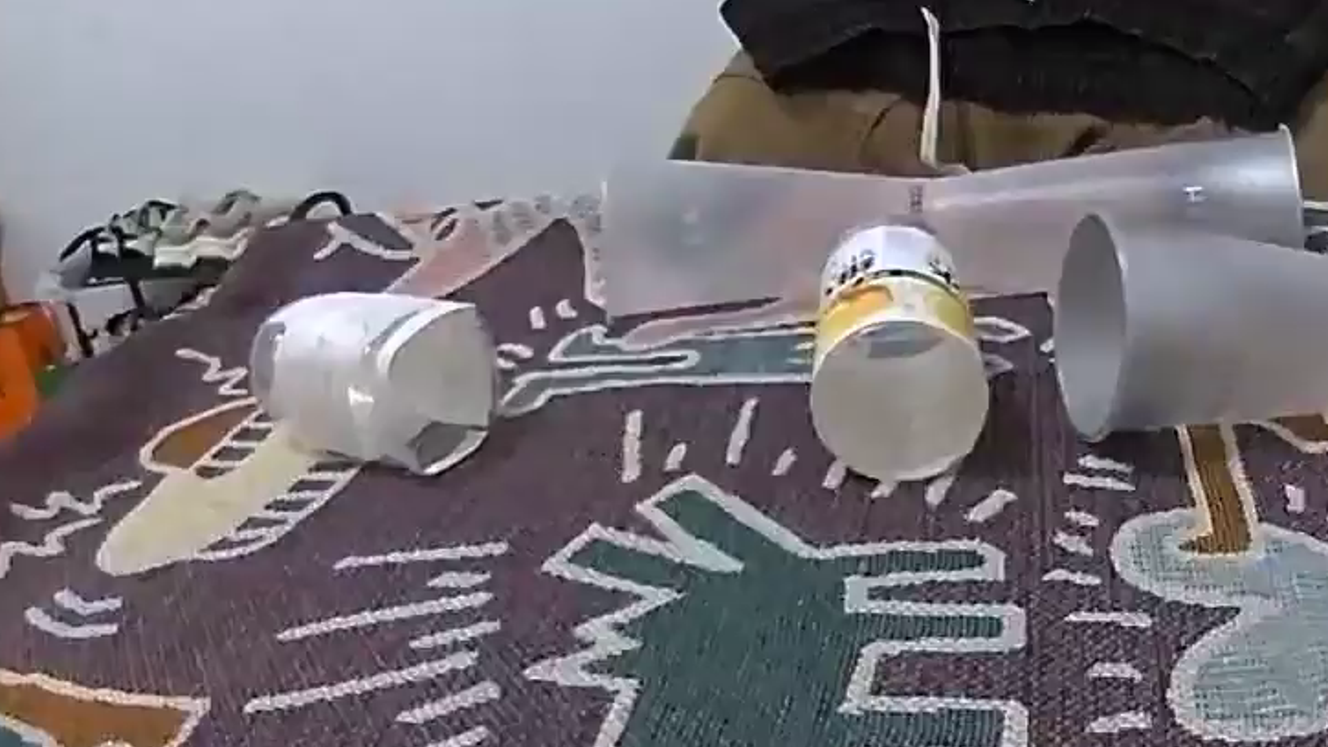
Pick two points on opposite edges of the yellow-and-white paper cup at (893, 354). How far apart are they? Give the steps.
True size ≈ 5.8 cm
Opposite edges: (813, 354), (982, 354)
Size in pixels = 982 − 813 = 169 px
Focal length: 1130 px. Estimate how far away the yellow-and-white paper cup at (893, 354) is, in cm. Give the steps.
Distance = focal length × true size / size in pixels = 1130 × 5.8 / 169 = 38.8 cm
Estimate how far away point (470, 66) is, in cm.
187.6
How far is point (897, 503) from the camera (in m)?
0.39
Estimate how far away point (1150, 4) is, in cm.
71.2
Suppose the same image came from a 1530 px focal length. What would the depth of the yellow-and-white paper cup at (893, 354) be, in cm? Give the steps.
Distance = focal length × true size / size in pixels = 1530 × 5.8 / 169 = 52.5 cm
